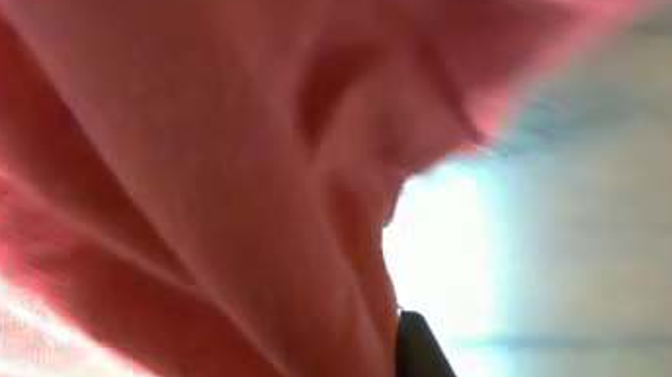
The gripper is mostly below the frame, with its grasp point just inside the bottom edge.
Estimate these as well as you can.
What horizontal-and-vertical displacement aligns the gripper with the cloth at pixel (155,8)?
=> 37 millimetres to the left and 46 millimetres up should do it.
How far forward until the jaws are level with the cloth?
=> Roughly 33 millimetres ahead of the tips.
